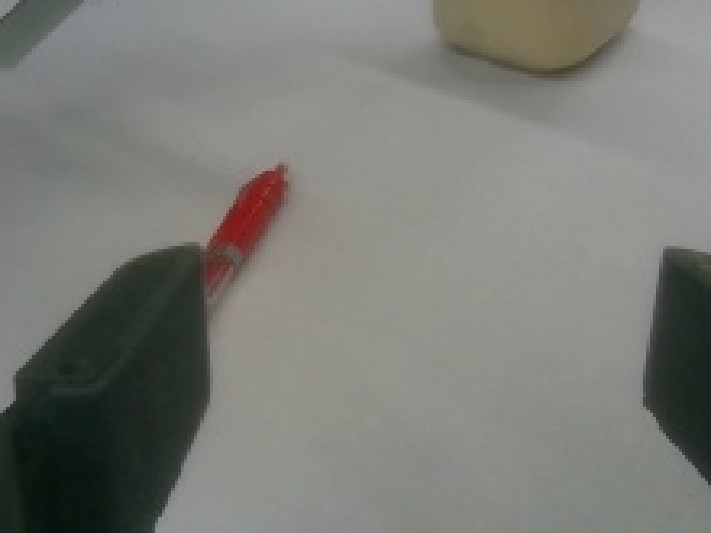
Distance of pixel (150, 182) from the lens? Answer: ~28.6 cm
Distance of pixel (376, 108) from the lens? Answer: ~31.4 cm
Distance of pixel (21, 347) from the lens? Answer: ~22.4 cm
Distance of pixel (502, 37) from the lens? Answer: ~32.1 cm
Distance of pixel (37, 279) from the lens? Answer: ~24.8 cm
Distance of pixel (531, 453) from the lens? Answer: ~18.1 cm
